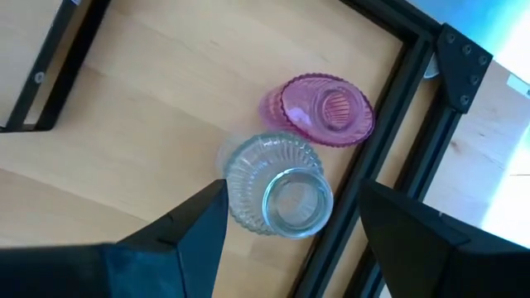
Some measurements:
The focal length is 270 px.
In the wrist view, the vertical jog that puts the tool tip in line with the pink vase near (324,108) is 2 cm up.
